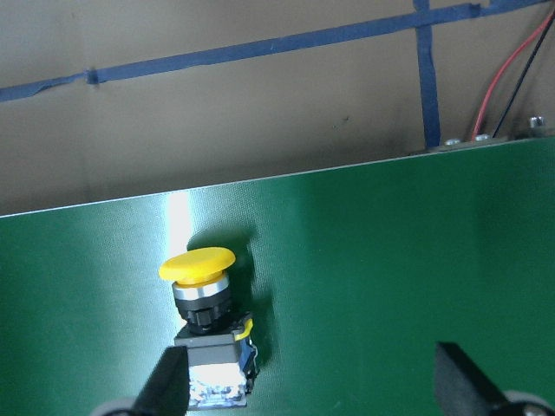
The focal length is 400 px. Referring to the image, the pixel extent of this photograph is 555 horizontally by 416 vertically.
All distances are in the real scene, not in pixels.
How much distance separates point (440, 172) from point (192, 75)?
0.183 metres

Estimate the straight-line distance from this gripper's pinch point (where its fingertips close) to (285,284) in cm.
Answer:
6.6

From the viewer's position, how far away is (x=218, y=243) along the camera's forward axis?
0.227 m

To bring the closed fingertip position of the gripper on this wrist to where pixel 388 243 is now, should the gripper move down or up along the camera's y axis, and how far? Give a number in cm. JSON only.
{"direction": "up", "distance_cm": 3.9}

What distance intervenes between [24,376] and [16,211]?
0.131 metres

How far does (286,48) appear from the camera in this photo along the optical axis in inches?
10.92

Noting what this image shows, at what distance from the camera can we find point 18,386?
0.256 metres

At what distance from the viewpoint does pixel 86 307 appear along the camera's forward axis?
9.61 inches

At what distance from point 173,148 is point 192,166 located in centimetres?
2.0

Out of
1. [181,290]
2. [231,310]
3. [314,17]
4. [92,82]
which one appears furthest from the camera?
[92,82]

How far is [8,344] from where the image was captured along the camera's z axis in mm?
255

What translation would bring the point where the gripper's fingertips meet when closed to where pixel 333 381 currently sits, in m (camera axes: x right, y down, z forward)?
(0.018, 0.038, 0.063)

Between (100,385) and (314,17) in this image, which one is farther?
(314,17)

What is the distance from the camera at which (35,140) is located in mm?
311

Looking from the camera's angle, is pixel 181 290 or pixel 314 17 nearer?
pixel 181 290

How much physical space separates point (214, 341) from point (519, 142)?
18.0cm

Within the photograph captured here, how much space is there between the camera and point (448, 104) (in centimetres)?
26.5

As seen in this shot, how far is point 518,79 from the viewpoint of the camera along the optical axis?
0.257 metres

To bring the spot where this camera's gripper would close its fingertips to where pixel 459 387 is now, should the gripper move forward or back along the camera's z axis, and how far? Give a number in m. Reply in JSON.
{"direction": "back", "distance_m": 0.036}

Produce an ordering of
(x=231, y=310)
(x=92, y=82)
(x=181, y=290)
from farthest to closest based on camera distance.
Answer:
(x=92, y=82) → (x=231, y=310) → (x=181, y=290)

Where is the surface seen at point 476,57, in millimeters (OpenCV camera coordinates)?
(127, -97, 260)

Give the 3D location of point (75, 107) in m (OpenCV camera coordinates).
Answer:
(-0.154, -0.076, 0.304)

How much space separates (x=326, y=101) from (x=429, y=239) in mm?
121

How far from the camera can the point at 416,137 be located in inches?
10.64

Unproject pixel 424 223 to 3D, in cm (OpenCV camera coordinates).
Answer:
(7.5, 0.8, 20.9)

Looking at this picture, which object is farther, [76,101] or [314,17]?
[76,101]

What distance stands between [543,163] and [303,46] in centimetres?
16.4
